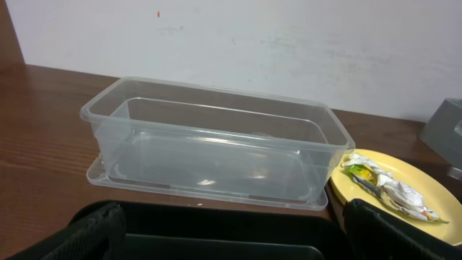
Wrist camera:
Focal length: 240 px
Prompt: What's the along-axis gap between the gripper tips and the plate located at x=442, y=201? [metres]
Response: Around 0.190 m to go.

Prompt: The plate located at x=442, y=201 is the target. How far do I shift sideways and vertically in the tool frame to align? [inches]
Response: Move 12.1 in right and 6.7 in down.

